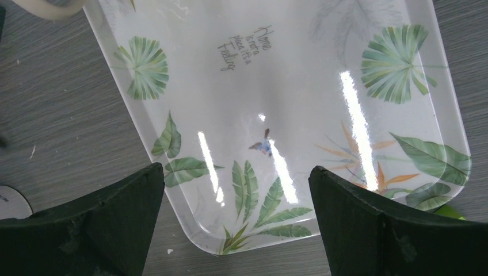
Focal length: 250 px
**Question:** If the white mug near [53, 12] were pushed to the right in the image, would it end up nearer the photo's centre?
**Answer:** yes

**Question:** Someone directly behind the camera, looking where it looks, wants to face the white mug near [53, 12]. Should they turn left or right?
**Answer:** left

